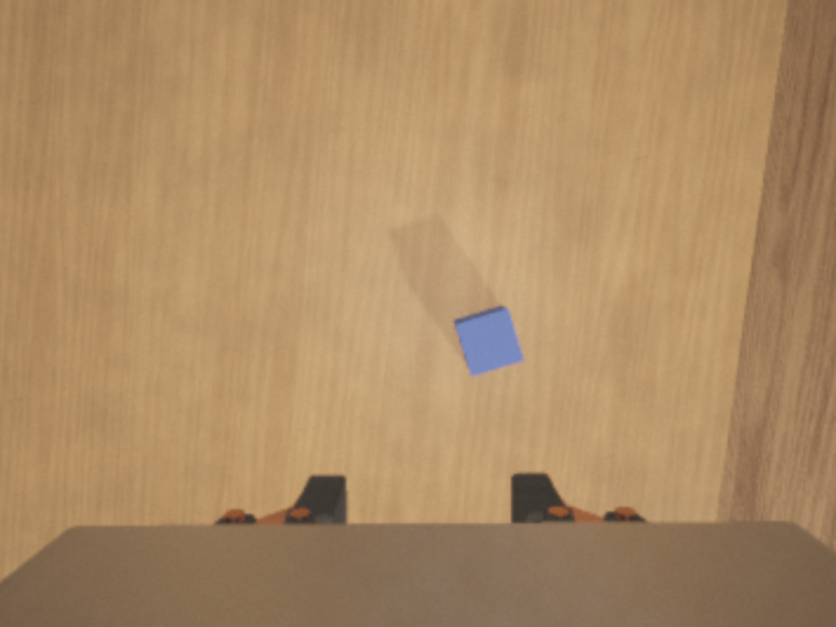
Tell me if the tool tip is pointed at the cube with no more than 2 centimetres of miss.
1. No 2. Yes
1
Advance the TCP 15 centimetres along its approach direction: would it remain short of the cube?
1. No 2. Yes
2
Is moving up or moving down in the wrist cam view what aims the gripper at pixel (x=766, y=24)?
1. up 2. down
1
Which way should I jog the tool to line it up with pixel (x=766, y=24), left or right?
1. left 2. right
2
